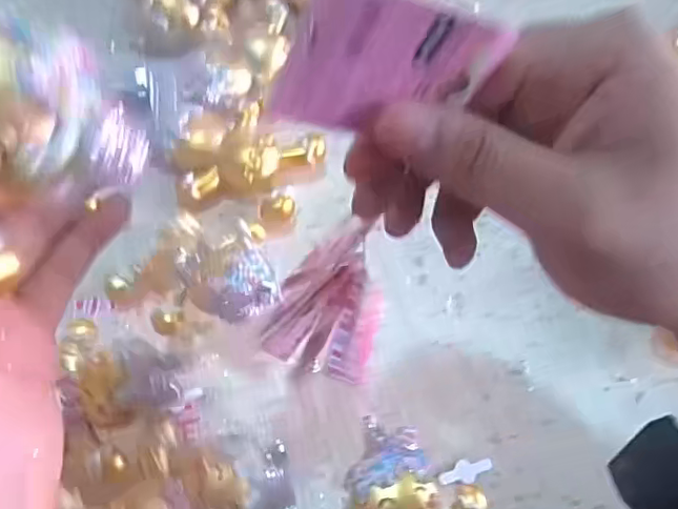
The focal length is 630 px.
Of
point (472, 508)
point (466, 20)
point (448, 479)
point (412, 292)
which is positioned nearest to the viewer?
point (466, 20)

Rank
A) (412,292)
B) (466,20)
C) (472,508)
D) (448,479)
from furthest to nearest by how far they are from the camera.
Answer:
(412,292)
(448,479)
(472,508)
(466,20)

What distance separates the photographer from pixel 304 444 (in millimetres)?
343

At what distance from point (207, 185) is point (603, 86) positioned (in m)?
0.287

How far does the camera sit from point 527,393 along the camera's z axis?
1.206 feet

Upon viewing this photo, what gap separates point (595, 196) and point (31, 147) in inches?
5.53

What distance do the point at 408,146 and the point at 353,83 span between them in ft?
0.081

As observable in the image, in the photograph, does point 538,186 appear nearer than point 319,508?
Yes

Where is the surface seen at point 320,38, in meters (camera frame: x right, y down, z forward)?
(-0.005, -0.055, 0.165)

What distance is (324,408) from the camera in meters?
0.352

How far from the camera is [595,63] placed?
7.04 inches

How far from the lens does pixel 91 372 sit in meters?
0.306

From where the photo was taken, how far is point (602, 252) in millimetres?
172

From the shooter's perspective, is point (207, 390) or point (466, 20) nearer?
point (466, 20)

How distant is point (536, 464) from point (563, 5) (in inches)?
15.76

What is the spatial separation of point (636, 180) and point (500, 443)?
0.721 feet

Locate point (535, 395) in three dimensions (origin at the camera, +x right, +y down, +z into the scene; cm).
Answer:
(11.6, 8.4, 36.8)

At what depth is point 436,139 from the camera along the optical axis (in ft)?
0.607

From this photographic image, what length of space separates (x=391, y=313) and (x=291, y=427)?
9.5 cm

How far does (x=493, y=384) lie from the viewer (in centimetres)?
37.1

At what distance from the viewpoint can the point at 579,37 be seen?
0.597 ft

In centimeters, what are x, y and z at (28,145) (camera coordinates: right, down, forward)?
(-7.1, -2.5, 14.4)

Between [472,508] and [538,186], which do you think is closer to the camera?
[538,186]
